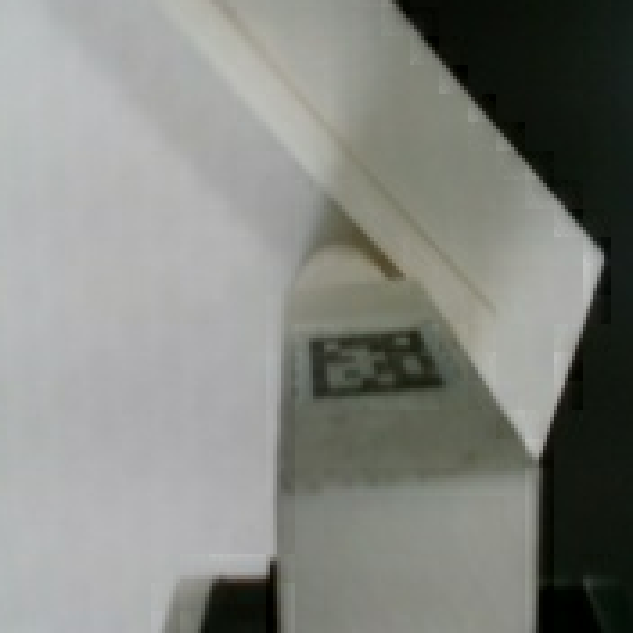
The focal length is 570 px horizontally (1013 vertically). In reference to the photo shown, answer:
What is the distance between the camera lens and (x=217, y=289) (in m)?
0.158

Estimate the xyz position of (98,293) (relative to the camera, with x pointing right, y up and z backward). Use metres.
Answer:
(-0.058, 0.003, -0.156)

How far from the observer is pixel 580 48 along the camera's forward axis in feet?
0.519

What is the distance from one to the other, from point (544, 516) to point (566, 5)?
8.5 centimetres

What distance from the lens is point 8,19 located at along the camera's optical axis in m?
0.148

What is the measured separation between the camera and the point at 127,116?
15.3 centimetres

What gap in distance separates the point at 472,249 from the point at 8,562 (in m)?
0.132

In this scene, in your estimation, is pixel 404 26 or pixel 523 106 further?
pixel 523 106

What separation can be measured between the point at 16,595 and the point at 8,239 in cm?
5.5

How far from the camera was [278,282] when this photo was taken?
159mm

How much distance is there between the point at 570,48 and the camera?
0.158 metres

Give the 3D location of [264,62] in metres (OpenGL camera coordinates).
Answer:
(-0.012, 0.032, -0.129)

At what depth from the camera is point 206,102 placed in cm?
15.4

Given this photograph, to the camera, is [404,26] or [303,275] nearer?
[404,26]

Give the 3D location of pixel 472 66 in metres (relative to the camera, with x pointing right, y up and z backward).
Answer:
(0.044, 0.040, -0.157)

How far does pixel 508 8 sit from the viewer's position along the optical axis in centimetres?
15.6

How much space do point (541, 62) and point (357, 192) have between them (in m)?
0.065

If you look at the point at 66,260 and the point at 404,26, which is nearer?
the point at 404,26

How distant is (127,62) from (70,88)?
0.048 feet

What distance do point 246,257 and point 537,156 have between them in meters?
0.085

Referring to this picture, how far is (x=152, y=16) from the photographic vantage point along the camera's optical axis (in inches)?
5.93
